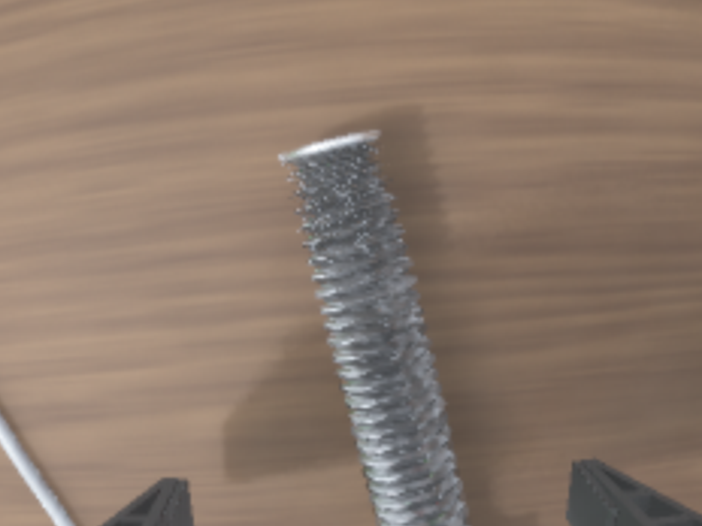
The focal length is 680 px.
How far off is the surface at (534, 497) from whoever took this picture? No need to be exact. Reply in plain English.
It's 15 cm away.
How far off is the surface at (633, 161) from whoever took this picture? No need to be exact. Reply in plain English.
It's 14 cm away.
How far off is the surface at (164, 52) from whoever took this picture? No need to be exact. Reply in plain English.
It's 14 cm away.
